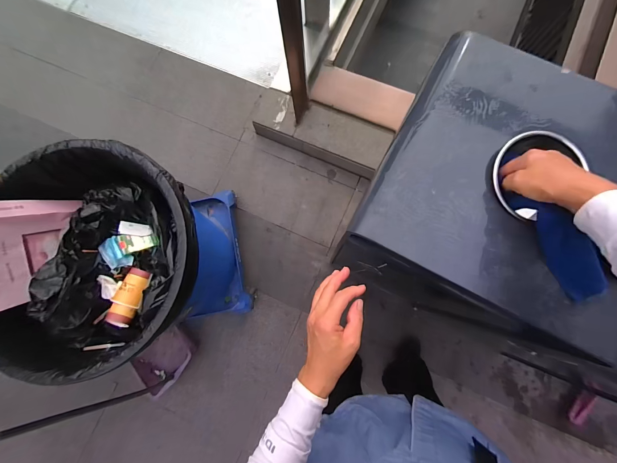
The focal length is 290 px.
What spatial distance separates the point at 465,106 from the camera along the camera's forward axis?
0.41 meters

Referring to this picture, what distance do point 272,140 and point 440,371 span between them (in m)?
1.24

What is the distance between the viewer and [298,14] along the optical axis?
819 millimetres

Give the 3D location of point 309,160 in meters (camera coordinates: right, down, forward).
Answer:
(0.002, -0.325, 1.310)

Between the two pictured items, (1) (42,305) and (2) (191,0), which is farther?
(2) (191,0)

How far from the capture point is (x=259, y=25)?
1.47 meters

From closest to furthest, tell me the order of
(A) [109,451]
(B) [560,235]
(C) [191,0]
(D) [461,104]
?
(B) [560,235]
(D) [461,104]
(A) [109,451]
(C) [191,0]

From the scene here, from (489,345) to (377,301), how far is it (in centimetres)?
48.2

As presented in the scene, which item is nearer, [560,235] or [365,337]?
[560,235]

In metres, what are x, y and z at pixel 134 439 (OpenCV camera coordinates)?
(-0.712, 0.853, 1.171)

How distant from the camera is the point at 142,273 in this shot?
0.72 metres

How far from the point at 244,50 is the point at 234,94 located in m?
0.31

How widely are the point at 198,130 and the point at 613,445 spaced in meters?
2.20

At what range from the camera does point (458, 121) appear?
410 millimetres

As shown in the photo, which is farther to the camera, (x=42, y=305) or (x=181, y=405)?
(x=181, y=405)

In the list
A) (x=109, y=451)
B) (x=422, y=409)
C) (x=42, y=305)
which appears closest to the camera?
(x=422, y=409)

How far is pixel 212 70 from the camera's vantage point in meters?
1.40

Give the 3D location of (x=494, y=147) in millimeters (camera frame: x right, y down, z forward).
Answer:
(262, -119, 404)

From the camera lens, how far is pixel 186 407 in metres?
1.22

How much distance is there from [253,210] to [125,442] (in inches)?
42.55

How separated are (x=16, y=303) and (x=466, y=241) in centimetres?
94.1

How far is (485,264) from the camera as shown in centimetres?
38.2

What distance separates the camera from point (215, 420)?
1225mm
